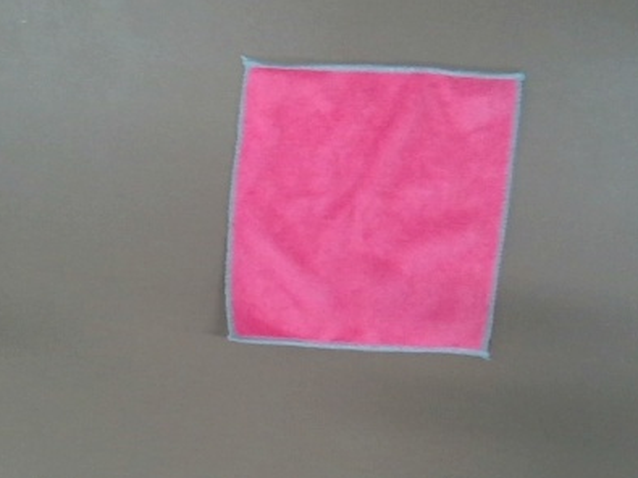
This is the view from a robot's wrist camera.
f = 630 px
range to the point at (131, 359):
55.2 cm.
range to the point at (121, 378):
55.5 cm.
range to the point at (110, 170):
52.7 cm.
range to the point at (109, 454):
56.5 cm.
